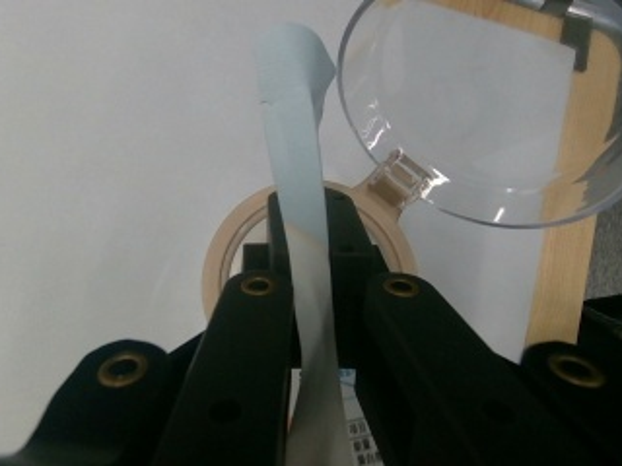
depth reading for pixel column 35, row 307:
22.4 cm
depth reading for pixel column 370, row 123:
14.0 cm
depth reading for pixel column 560, row 127:
29.3 cm
depth reading for pixel column 356, row 298:
8.8 cm
depth reading for pixel column 467, row 317:
25.8 cm
